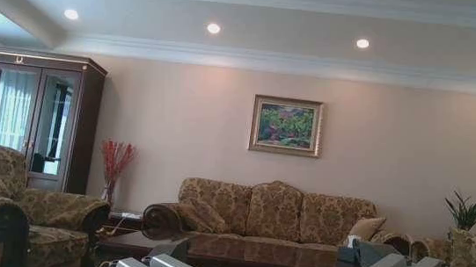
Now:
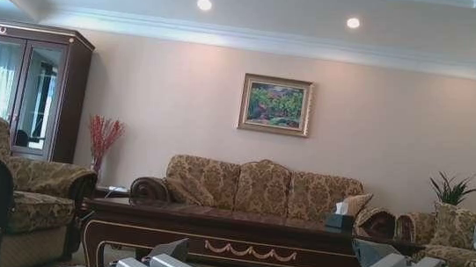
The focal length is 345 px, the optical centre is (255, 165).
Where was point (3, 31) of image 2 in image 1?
[20, 60]
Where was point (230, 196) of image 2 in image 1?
[241, 219]
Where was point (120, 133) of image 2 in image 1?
[133, 156]
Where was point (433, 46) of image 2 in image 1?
[445, 64]
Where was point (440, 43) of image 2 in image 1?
[452, 60]
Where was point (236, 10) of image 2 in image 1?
[245, 33]
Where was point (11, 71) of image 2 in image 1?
[27, 99]
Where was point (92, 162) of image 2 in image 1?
[106, 186]
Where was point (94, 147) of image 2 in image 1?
[107, 171]
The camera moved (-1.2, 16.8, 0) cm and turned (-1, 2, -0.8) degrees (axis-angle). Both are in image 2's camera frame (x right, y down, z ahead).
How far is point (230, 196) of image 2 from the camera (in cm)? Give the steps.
In image 1: (241, 219)
Lens distortion: small
Without the rotation = (241, 219) rotated by (1, -2, 0.8) degrees = (228, 213)
Parallax in y = 213 - 196 = 17 px
Pixels from centre = 213 - 165 = 48 px
Depth = (focal length * move down - pixels from centre * move ahead) / parallax = (345 * 16.8 - 48 * 0) / 17 = (5796 - 0) / 17 = 5796 / 17 = 340.9 cm
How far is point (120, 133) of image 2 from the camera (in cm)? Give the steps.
In image 1: (133, 156)
Lens distortion: small
Without the rotation = (133, 156) rotated by (1, -2, 0.8) degrees = (119, 148)
Parallax in y = 148 - 133 = 15 px
Pixels from centre = 148 - 165 = -17 px
Depth = (focal length * move down - pixels from centre * move ahead) / parallax = (345 * 16.8 - (-17) * 0) / 15 = (5796 - 0) / 15 = 5796 / 15 = 386.4 cm
